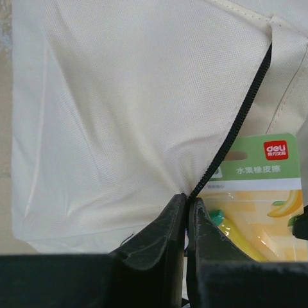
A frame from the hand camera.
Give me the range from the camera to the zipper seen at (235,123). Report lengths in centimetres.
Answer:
16.4
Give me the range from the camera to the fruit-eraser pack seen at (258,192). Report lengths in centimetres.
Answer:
16.2
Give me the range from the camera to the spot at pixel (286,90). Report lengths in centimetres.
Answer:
16.7
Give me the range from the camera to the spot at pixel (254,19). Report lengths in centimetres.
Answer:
16.6
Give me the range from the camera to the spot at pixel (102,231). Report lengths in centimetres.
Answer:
23.9
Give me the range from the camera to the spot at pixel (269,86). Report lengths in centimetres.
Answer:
16.9
